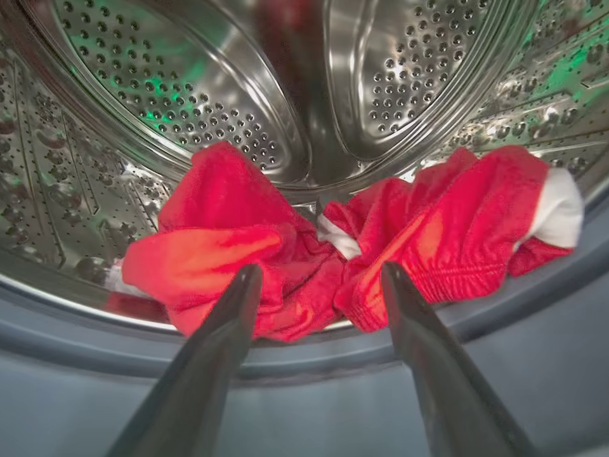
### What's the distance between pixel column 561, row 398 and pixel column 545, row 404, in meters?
approx. 0.006 meters

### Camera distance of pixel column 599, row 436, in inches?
approx. 3.8 inches

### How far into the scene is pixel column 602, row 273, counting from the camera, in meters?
approx. 0.121 meters

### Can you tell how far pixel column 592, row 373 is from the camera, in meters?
approx. 0.108 meters

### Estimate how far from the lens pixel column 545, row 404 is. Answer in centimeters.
approx. 11.3 centimeters

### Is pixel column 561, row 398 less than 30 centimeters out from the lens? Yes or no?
yes

